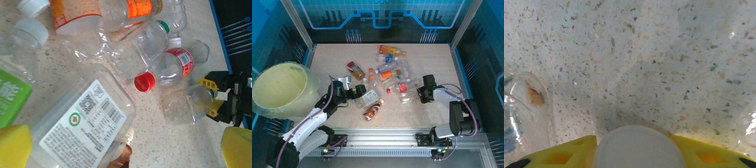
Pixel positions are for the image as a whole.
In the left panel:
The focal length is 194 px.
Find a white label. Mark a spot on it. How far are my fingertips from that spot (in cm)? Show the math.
Where the fingertips would meet: at (125, 135), depth ~ 9.3 cm
White label: at (89, 127), depth ~ 19.1 cm
Ahead = object depth - fingertip depth = 19.1 - 9.3 = 9.8 cm
Right of the fingertips ~ -3.5 cm
Down from the fingertips ~ 2.8 cm
Straight-line distance = sqrt(ahead**2 + right**2 + down**2) = sqrt(9.8**2 + (-3.5)**2 + 2.8**2) = 10.8 cm
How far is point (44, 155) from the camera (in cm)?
15.9
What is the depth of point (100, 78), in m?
0.215
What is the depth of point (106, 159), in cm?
19.3
